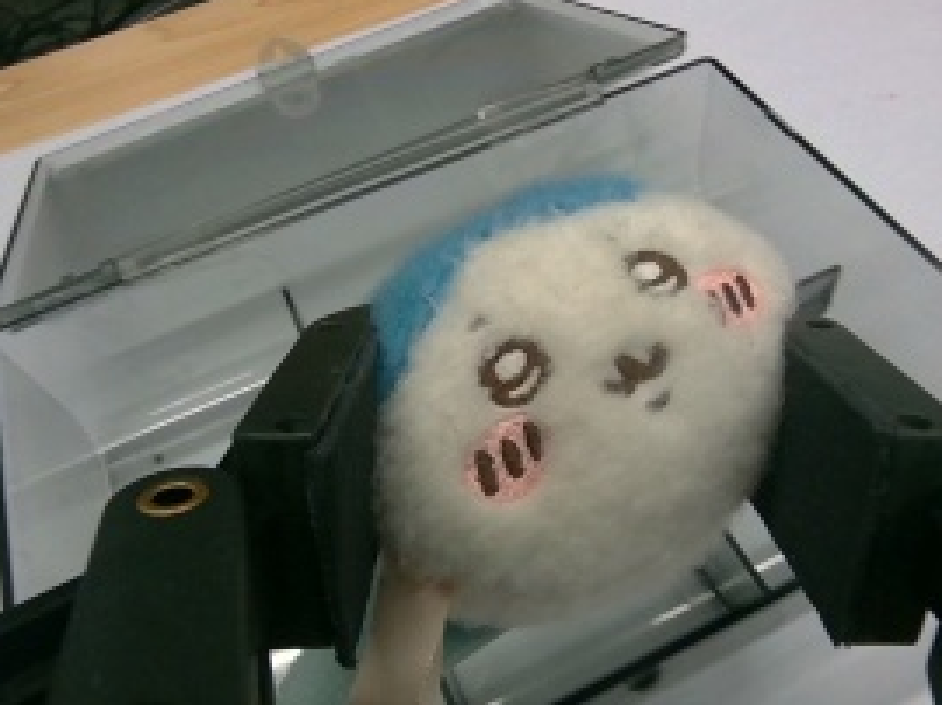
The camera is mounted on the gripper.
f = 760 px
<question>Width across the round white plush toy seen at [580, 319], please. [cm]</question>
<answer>4 centimeters</answer>
